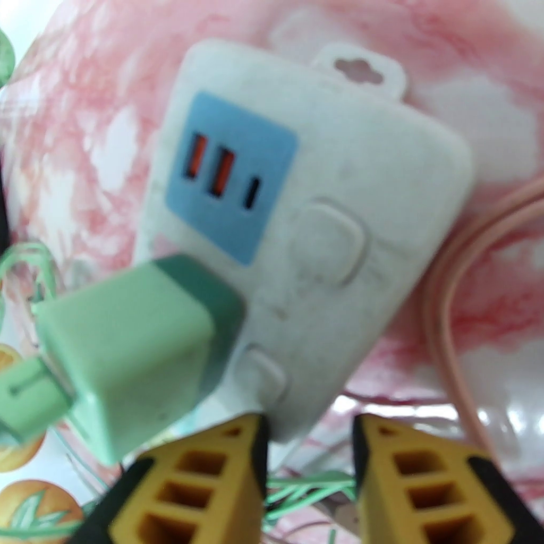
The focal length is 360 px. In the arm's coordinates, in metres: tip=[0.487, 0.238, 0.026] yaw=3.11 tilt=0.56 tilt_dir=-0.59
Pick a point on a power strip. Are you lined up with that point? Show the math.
Power strip: pixel (313, 189)
Where the gripper would land: (319, 434)
Offset right in the picture ≈ 0.003 m
Offset up in the picture ≈ 0.065 m
Picture right, in the arm's axes = (cos(yaw), sin(yaw)) = (cos(3.11), sin(3.11)) = (-1.000, 0.032)
Picture up, in the arm's axes = (-sin(yaw), cos(yaw)) = (-0.032, -1.000)
Move = offset right × picture right + offset up × picture up = 0.003 × (-1.000, 0.032) + 0.065 × (-0.032, -1.000) = (-0.005, -0.065) m
Goal = tip + move = (0.487, 0.238) + (-0.005, -0.065) = (0.482, 0.173) m
Distance to move = √((-0.005)² + (-0.065)²) = 0.065 m
Lined up (within 0.02 m)? 0.065 ≥ 0.02, so no
